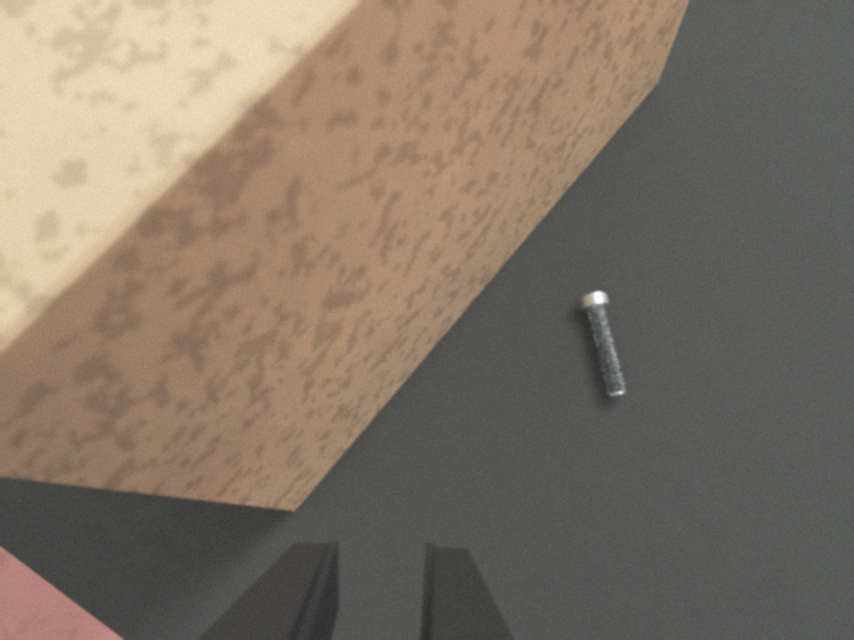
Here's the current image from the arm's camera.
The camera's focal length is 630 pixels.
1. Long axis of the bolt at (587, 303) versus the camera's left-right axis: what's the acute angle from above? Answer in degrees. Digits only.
81
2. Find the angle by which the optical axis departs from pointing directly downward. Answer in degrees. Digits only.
19
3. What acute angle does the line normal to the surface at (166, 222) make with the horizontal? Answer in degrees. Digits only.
0
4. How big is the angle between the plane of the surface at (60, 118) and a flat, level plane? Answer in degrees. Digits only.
0
